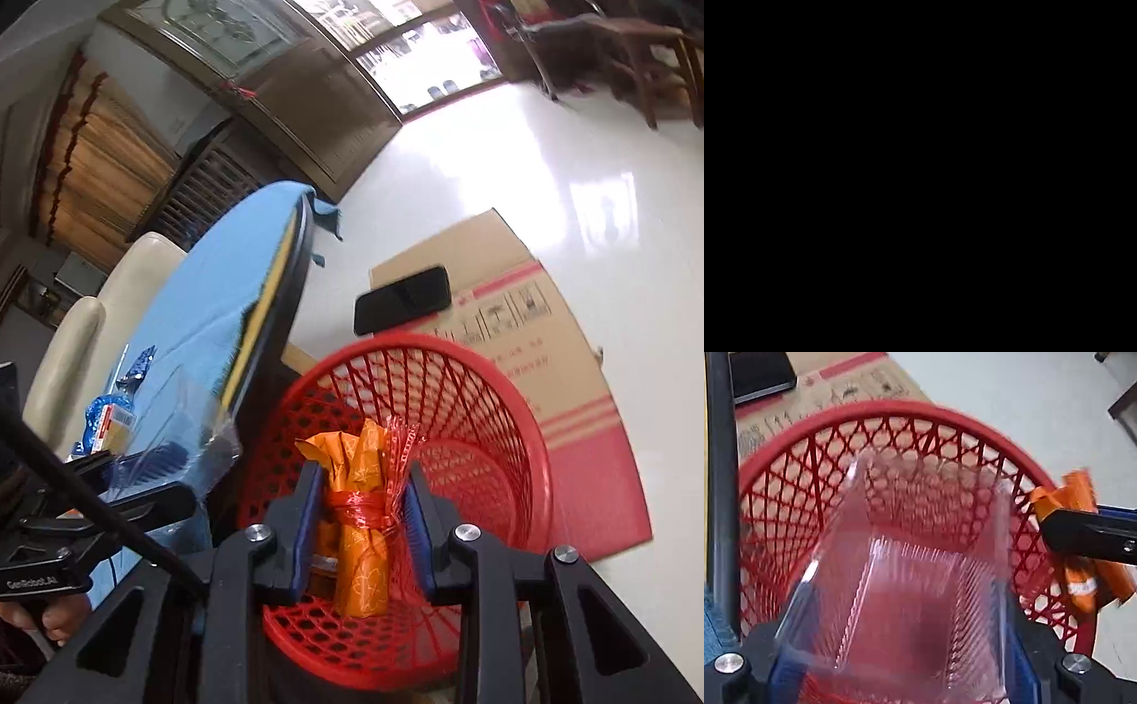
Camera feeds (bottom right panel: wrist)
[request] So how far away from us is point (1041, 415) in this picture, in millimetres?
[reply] 1093 millimetres
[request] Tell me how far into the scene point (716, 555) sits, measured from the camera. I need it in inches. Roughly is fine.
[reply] 6 inches
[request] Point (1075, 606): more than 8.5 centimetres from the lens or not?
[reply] yes
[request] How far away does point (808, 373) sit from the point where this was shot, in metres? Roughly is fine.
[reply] 0.40 metres
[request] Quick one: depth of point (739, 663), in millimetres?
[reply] 76 millimetres
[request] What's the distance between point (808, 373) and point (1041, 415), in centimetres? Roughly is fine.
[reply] 87 centimetres
